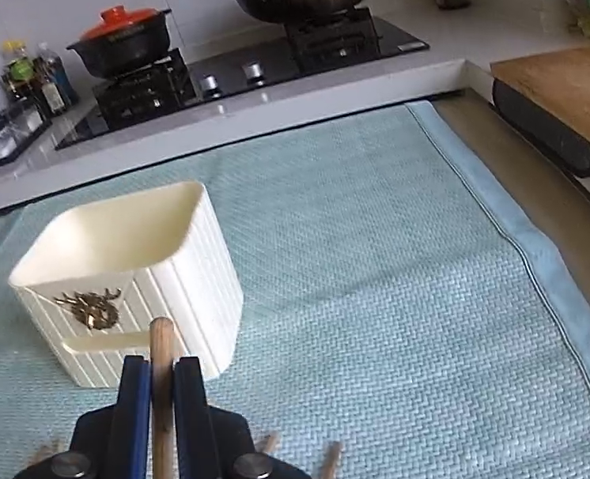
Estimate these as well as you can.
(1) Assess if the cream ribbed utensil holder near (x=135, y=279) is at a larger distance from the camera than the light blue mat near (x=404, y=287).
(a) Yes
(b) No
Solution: b
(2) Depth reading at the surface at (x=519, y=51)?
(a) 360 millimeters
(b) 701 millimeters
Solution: b
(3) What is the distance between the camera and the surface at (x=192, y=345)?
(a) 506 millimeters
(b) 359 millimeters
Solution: b
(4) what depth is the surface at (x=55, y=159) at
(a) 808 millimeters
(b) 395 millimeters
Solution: a
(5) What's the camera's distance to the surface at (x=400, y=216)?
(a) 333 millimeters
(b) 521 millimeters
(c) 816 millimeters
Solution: b
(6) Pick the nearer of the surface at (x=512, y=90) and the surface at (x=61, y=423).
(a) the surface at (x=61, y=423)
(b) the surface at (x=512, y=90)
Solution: a
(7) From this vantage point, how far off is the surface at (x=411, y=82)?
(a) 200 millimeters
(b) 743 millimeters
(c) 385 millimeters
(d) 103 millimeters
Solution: b
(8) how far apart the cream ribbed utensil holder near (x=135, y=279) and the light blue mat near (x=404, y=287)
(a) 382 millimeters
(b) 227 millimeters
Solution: b
